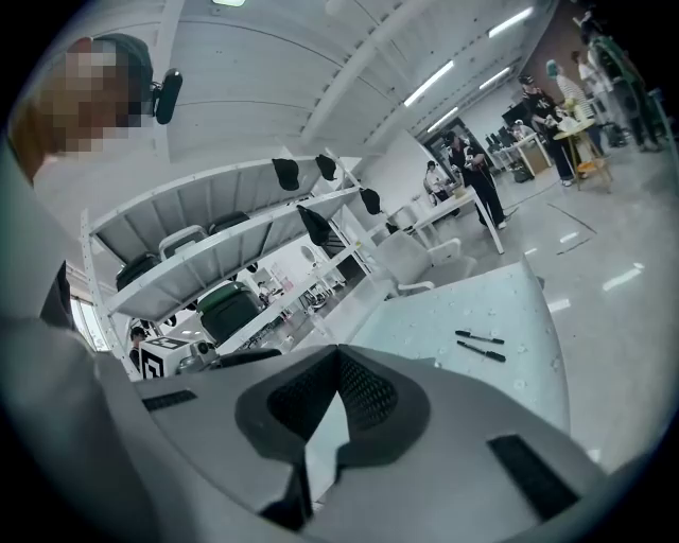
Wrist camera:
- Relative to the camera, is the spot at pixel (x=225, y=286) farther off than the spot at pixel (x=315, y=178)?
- no
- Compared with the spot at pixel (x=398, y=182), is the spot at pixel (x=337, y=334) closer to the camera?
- yes
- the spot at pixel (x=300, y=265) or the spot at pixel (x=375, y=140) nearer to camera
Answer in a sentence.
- The spot at pixel (x=375, y=140) is in front.
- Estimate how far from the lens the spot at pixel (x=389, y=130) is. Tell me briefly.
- About 3.31 metres.
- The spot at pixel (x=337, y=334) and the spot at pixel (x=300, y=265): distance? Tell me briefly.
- Estimated: 3.90 metres.
